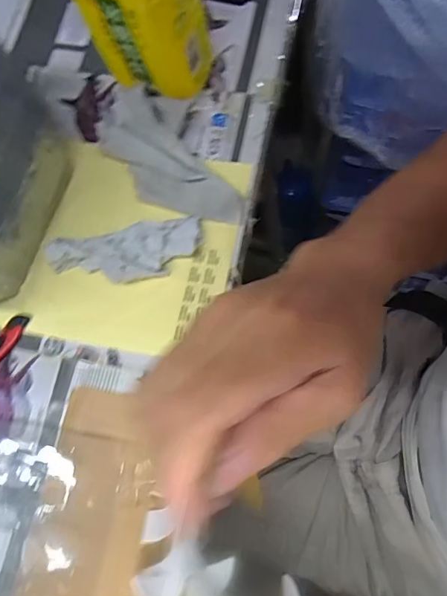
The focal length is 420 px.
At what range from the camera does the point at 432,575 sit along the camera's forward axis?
0.394m

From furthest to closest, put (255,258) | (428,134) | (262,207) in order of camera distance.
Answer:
(255,258) > (262,207) > (428,134)

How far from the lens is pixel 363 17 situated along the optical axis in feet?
1.367

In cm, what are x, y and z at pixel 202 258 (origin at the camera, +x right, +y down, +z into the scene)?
(-1.6, -3.4, 42.4)

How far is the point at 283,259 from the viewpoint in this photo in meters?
1.195

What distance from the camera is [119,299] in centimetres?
43.5

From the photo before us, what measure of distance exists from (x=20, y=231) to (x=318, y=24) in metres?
0.385

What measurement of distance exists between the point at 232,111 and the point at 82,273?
0.753ft

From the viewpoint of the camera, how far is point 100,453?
15.20 inches

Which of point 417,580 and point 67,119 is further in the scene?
point 67,119

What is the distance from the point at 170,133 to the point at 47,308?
0.681 feet

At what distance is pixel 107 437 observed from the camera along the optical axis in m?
0.390

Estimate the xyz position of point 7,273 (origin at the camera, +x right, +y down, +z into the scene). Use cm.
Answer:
(-19.0, -1.7, 42.4)

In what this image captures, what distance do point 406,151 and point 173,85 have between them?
0.290 metres

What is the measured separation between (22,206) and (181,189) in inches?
5.55

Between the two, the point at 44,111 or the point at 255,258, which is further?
the point at 255,258

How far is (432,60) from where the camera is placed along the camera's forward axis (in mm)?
408

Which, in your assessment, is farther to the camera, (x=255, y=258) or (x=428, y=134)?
(x=255, y=258)

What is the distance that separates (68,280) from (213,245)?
14.5cm

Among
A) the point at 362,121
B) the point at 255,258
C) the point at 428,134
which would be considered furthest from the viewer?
the point at 255,258

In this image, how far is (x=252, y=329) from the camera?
0.154 meters

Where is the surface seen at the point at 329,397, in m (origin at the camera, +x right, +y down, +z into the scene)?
(0.046, 0.043, 0.171)

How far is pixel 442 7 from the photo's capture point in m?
0.363
